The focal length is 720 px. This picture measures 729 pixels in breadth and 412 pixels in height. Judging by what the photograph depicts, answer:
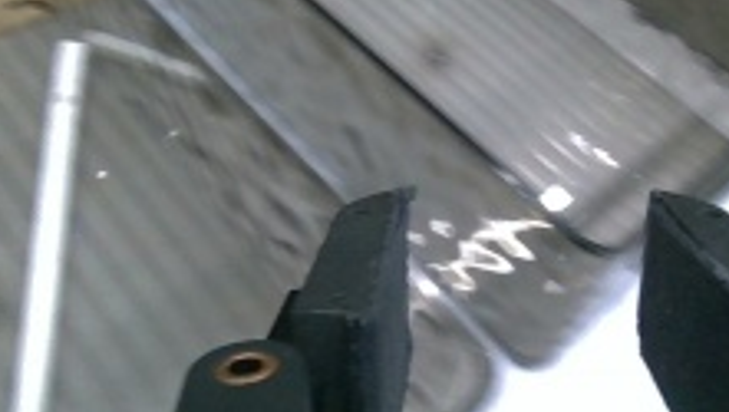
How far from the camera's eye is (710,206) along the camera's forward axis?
3.46 inches

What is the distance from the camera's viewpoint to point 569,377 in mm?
232

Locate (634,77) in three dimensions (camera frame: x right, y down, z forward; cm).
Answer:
(12.3, -5.8, 31.1)

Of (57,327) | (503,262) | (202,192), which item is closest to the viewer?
(503,262)

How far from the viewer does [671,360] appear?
0.279 feet

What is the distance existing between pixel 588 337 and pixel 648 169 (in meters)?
0.083

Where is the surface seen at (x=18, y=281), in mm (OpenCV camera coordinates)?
(-108, 24, 243)

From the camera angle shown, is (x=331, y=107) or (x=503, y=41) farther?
(x=503, y=41)

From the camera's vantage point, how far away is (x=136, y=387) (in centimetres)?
22.4

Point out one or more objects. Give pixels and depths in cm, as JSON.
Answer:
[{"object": "white chopstick", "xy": [44, 268], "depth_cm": 24.6}]

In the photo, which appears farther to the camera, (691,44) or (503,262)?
(691,44)

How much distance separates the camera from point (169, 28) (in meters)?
0.212

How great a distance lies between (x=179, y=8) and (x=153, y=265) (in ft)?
0.384

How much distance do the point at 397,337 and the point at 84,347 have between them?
16.9 centimetres

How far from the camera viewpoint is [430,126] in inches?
7.75

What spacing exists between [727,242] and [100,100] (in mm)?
255

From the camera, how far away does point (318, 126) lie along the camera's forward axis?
26.0cm

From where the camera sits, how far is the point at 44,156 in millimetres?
271
